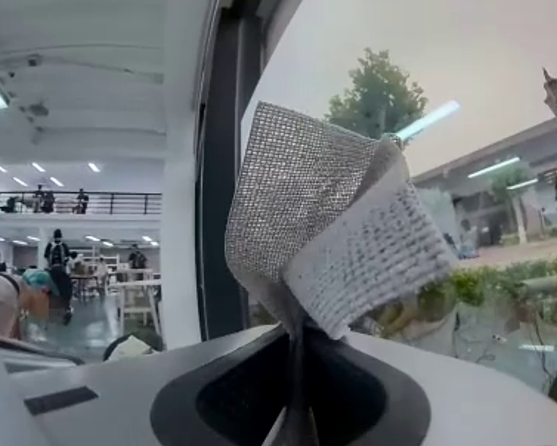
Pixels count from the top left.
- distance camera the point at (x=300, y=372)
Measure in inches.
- 3.2 in
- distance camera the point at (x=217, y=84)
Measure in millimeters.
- 840 mm
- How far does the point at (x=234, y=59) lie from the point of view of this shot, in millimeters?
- 884 mm
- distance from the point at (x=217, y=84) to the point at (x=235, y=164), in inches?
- 15.1 in
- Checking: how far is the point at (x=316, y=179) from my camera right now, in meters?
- 0.096 m
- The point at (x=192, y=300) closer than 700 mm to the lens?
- no
